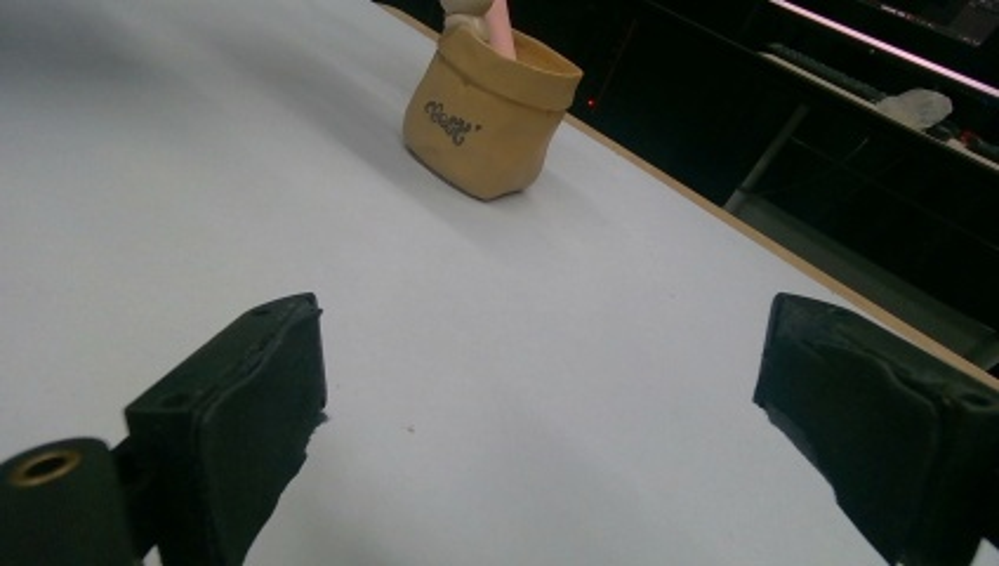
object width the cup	3.1 inches
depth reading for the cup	10.2 inches
